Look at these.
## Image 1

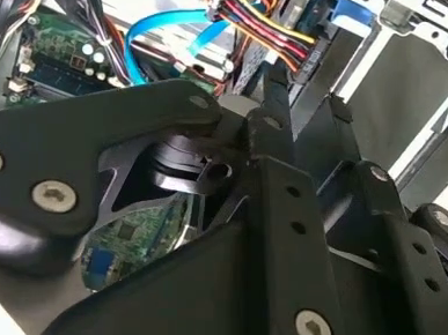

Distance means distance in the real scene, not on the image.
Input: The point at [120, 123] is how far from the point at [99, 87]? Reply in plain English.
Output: Around 28.4 cm.
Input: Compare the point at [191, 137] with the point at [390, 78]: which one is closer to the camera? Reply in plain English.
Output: The nearer one is the point at [191, 137].
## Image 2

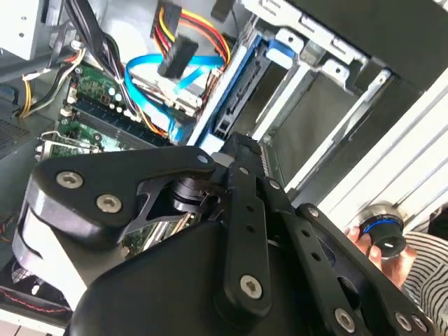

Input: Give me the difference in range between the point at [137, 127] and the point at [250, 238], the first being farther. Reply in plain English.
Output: 25.7 cm.
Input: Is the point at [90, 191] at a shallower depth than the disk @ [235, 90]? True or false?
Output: true
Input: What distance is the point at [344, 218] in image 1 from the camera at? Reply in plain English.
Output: Close to 11.3 cm.
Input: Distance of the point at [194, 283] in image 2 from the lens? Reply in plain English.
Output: It's 6.6 cm away.
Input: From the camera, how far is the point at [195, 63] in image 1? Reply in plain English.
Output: 33.8 cm or so.
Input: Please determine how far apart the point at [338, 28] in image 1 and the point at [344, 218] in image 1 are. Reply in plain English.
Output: 11.0 cm
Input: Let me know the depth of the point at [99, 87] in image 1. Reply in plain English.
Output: Estimated at 36.1 cm.
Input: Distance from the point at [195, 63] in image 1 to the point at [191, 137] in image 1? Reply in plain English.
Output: My estimate is 24.2 cm.
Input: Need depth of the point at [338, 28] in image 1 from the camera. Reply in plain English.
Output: Roughly 19.3 cm from the viewpoint.
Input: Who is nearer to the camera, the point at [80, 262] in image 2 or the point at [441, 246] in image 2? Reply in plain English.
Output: Going with the point at [80, 262] in image 2.
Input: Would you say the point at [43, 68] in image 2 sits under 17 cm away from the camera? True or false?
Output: false
